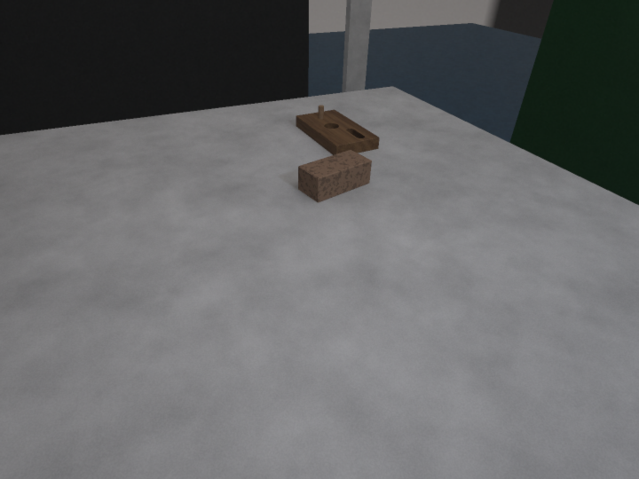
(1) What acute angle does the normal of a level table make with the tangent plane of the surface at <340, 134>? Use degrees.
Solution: 90°
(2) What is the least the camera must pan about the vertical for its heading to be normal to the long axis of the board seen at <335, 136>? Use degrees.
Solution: 62°
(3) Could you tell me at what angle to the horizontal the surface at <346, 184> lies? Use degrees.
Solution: 90°
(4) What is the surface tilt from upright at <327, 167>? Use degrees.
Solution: 90°
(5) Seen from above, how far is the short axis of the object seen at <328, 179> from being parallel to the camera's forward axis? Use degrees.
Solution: 38°
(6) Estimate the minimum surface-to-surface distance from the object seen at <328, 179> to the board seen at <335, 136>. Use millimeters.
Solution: 36 millimeters
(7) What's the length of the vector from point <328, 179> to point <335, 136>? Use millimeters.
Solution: 115 millimeters
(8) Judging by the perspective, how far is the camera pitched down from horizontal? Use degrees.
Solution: 36°
